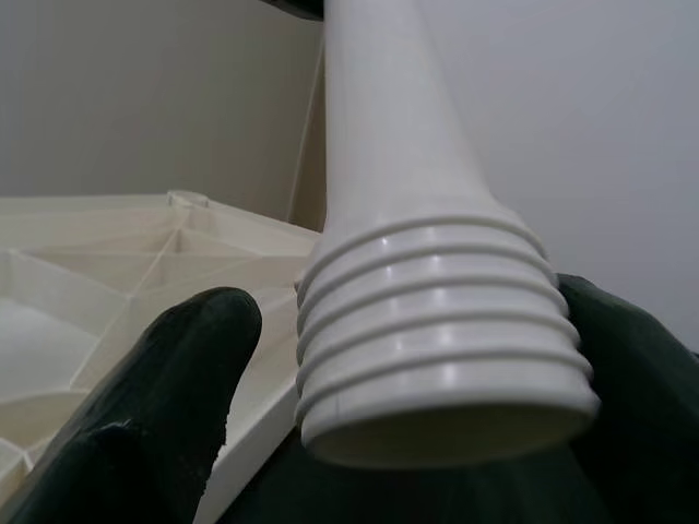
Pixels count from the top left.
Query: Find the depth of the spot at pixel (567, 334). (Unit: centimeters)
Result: around 6.5 cm
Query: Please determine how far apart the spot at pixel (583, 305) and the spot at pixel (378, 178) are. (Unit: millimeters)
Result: around 41 mm
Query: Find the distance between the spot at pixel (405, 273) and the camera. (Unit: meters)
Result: around 0.061 m
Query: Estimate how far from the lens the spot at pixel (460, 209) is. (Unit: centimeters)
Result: around 6.7 cm
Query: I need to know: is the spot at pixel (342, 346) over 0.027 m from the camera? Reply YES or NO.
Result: YES
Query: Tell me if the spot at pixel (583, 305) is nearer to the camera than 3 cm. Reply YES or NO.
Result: NO
